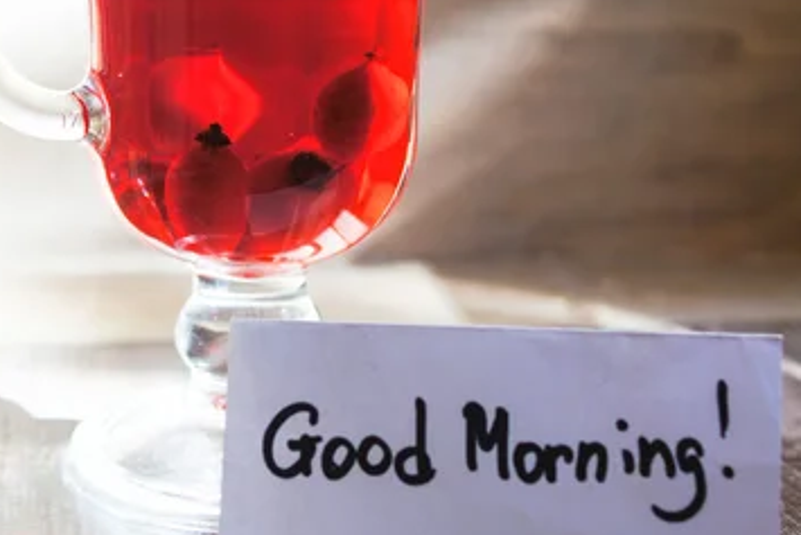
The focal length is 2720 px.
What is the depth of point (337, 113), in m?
0.508
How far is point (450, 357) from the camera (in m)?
0.466
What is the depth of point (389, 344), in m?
0.468
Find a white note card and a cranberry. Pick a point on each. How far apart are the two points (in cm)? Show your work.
White note card: pixel (504, 466), depth ≈ 46.4 cm
Cranberry: pixel (208, 193), depth ≈ 50.5 cm
Offset across the image ≈ 7.0 cm
Depth offset = 50.5 − 46.4 = 4.1 cm
Total distance = √(offset across the image² + depth offset²) = √(7.0² + 4.1²) = 8.1 cm
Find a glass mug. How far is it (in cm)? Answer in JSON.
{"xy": [219, 12], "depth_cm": 49.9}
